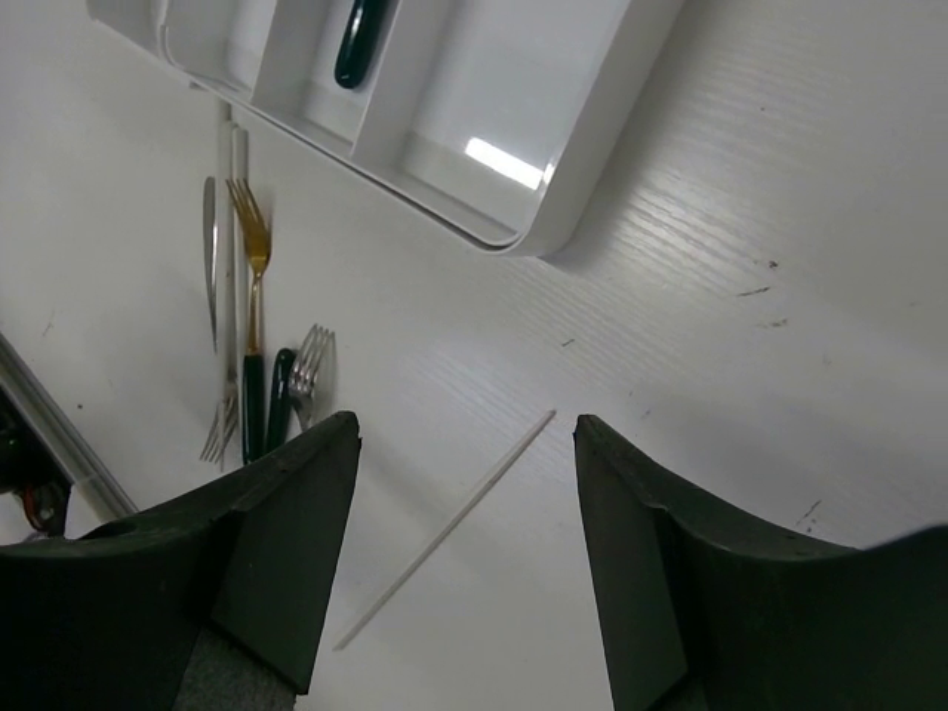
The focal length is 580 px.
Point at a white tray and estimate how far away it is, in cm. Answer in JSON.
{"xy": [489, 111], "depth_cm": 26.5}
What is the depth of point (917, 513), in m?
0.200
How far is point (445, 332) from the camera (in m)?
0.300
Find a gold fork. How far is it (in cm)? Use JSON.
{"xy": [258, 240], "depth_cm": 36.9}
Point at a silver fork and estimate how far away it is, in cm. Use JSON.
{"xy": [304, 374], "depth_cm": 36.0}
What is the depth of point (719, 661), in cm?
6.2
